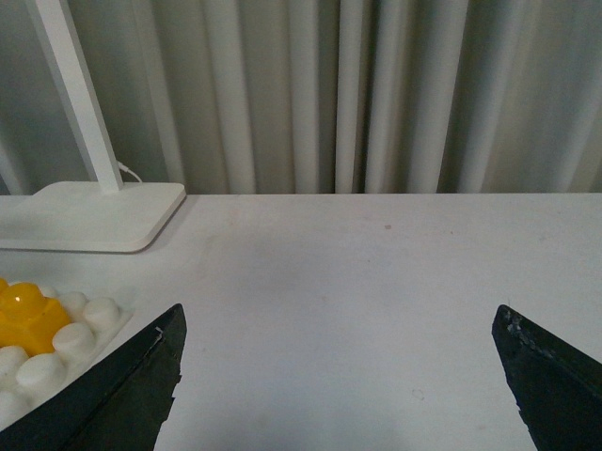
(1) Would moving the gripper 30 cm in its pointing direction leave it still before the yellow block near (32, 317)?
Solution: no
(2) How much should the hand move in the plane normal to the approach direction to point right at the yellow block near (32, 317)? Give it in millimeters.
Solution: It's 210 mm left and 126 mm down.
